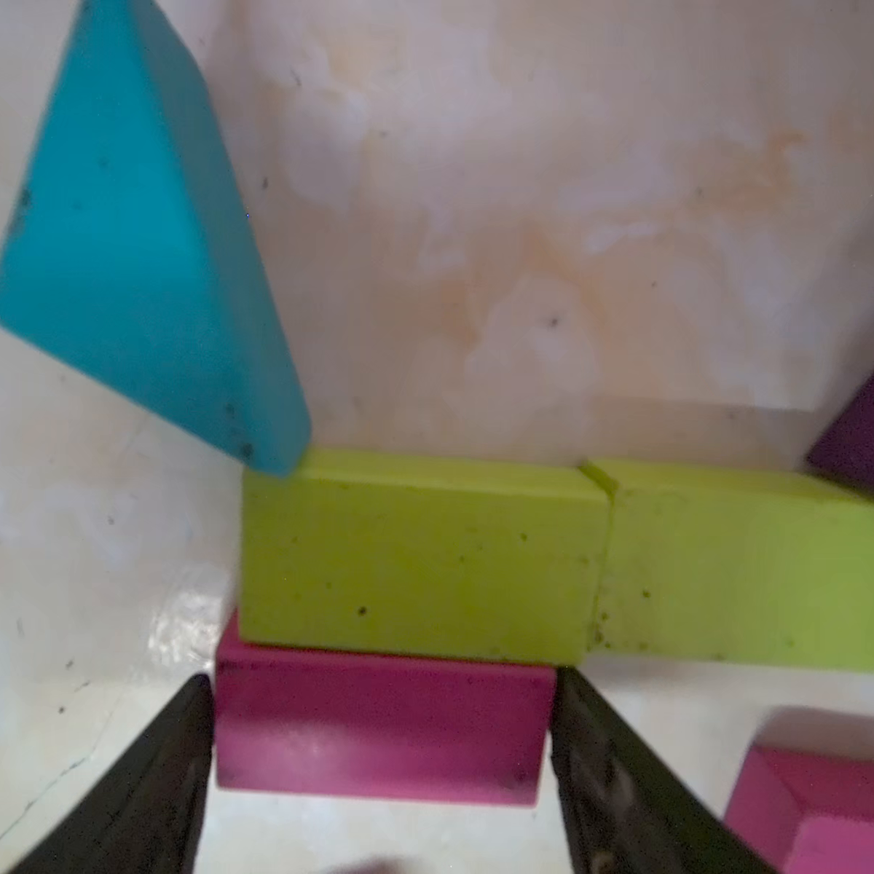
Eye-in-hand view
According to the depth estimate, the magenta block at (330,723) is 3.4 in from the camera.
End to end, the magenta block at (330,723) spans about 2.3 in.
